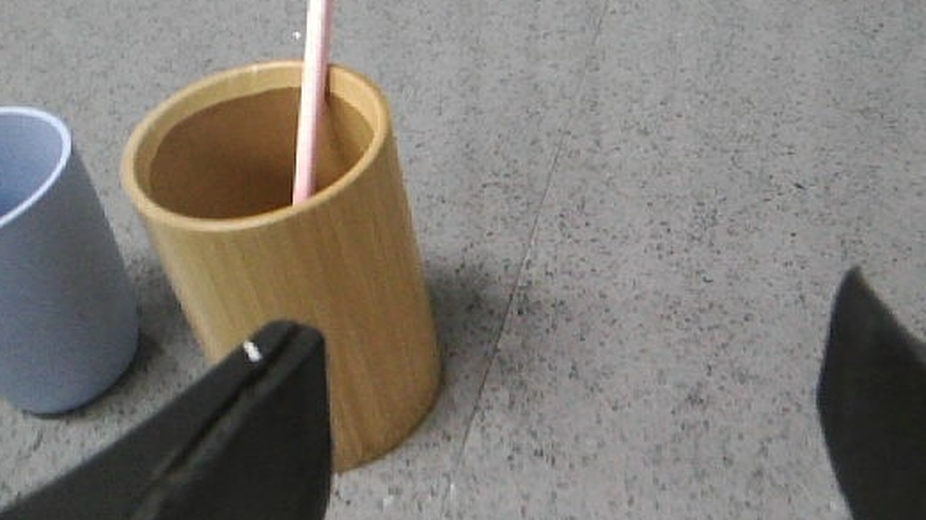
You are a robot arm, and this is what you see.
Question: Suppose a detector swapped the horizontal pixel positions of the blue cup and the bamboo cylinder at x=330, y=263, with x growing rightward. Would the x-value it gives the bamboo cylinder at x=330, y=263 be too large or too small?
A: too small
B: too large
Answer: A: too small

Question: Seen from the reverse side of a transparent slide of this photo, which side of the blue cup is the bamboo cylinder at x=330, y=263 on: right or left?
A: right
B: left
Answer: B: left

